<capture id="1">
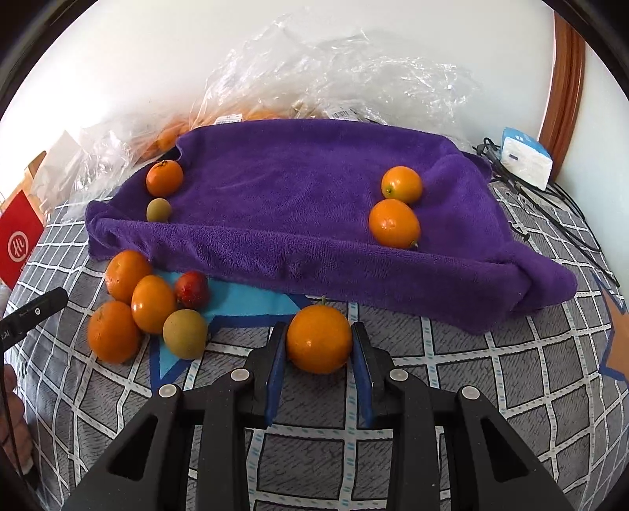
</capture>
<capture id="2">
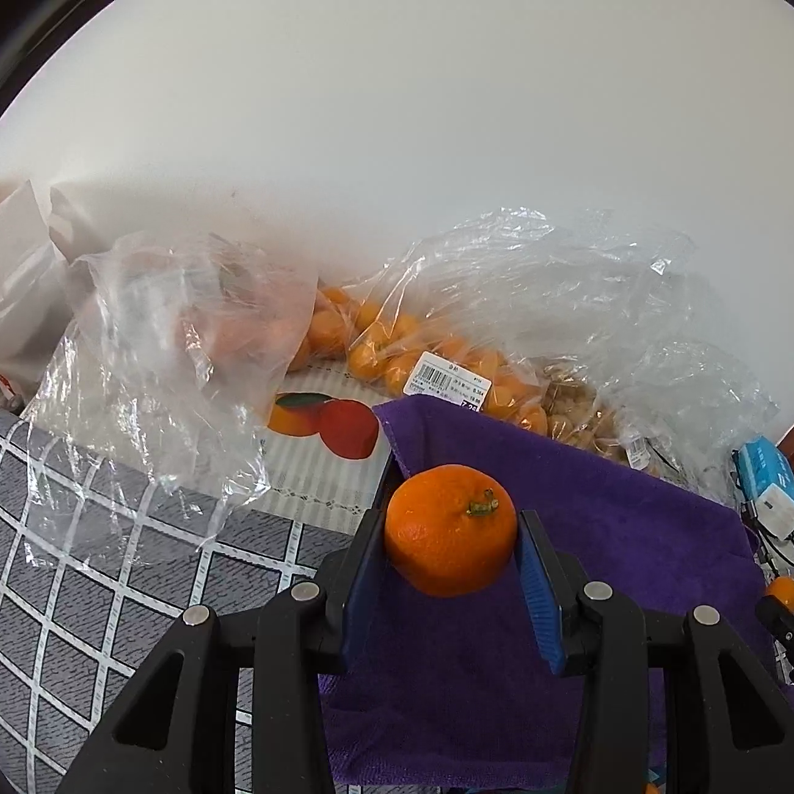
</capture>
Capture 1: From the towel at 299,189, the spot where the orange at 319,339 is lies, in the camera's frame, 17 mm right, 98 mm down and 102 mm back.
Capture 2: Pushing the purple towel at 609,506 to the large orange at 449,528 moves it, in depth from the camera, closer
